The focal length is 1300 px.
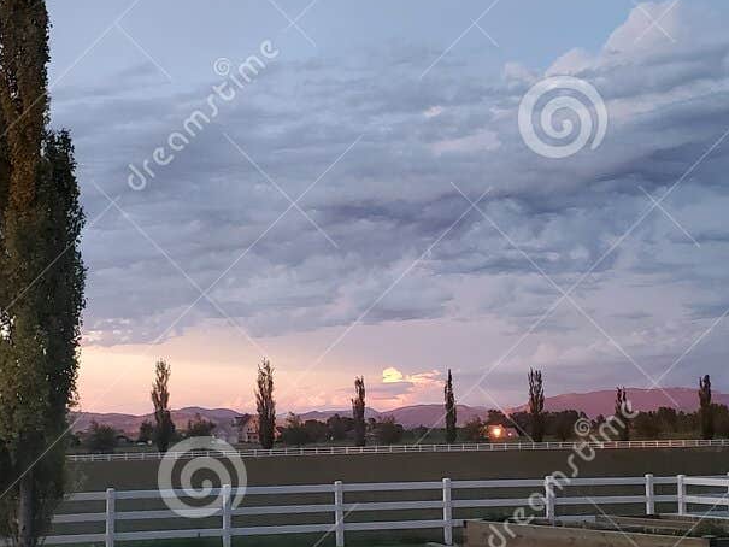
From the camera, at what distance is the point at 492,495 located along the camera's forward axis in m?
38.3

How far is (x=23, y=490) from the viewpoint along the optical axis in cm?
1678

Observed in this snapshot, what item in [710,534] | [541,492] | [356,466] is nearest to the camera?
[710,534]

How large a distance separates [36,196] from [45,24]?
87.0 inches

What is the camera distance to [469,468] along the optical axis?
48.9 metres

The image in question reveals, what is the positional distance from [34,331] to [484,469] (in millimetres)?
33753

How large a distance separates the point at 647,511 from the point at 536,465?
1150 inches

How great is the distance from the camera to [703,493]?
2993 centimetres

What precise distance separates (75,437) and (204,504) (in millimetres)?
18435

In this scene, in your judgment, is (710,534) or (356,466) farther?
(356,466)

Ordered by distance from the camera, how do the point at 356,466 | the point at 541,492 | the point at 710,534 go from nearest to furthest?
the point at 710,534
the point at 541,492
the point at 356,466

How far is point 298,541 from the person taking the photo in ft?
64.2

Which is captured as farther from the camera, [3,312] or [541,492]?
[541,492]

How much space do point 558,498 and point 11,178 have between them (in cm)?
995

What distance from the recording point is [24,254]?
16524 mm

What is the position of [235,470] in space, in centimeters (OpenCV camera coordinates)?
(-453, 693, 4558)

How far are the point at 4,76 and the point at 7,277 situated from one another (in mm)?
2566

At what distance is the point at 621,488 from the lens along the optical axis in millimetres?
39531

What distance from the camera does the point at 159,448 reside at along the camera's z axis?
68.5 meters

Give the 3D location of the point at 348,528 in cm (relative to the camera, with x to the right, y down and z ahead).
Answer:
(-22, 365, 1851)

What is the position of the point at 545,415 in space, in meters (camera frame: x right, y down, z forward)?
(10.25, 8.04, 73.41)

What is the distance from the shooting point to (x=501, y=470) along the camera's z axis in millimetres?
47366
